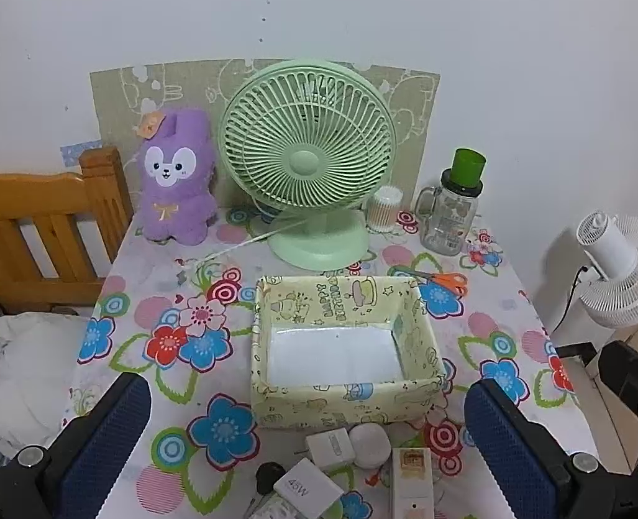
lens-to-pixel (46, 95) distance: 52 cm
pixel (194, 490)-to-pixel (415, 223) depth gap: 39 cm
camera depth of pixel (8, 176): 58 cm
